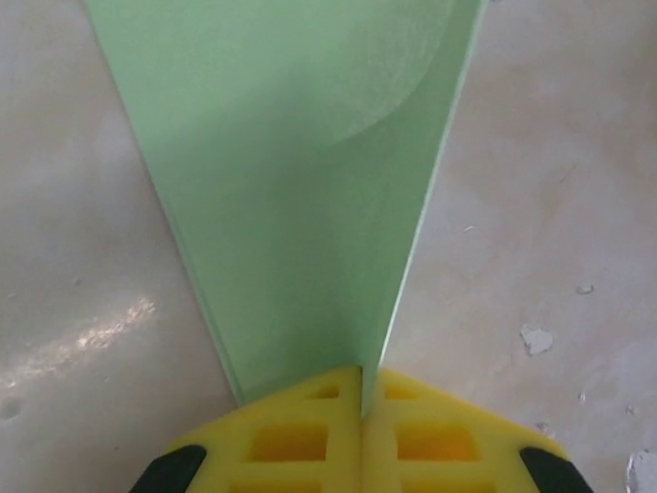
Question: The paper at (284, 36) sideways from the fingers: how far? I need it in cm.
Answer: 1.5 to the left

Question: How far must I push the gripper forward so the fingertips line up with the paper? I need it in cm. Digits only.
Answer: 3.4

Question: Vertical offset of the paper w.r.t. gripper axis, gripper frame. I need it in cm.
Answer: 5.9 up

